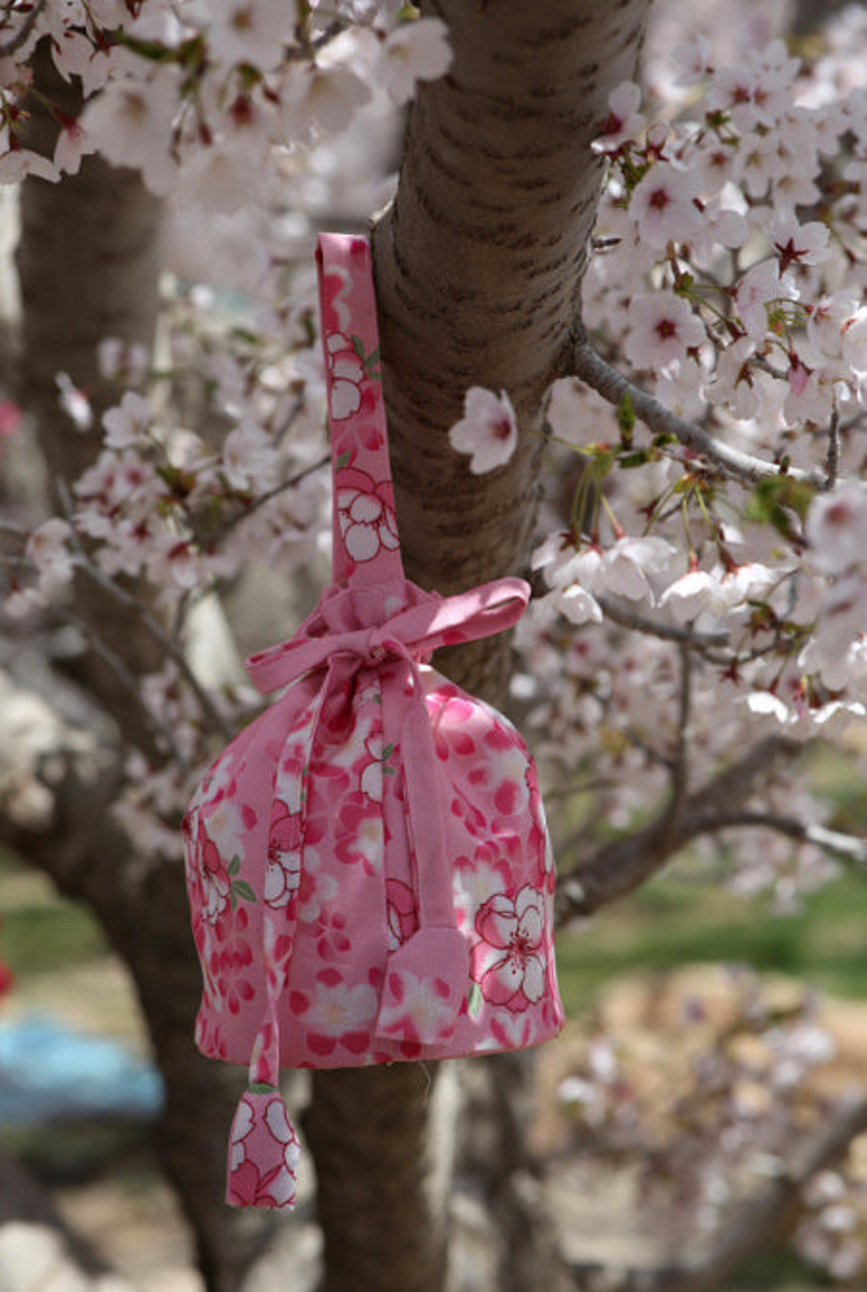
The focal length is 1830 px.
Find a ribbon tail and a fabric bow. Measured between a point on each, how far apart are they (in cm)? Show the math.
Ribbon tail: at (439, 933), depth ≈ 87.8 cm
Fabric bow: at (412, 748), depth ≈ 90.0 cm
Difference across the image ≈ 8.8 cm
Depth difference = 90.0 - 87.8 = 2.2 cm
Distance = √(difference across the image² + depth difference²) = √(8.8² + 2.2²) = 9.1 cm
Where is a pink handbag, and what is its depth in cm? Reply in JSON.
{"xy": [368, 812], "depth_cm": 89.7}
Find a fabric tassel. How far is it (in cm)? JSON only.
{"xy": [262, 1152], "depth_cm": 86.2}
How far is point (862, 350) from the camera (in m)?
0.907
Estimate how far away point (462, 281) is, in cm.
91.1
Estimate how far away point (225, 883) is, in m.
0.921
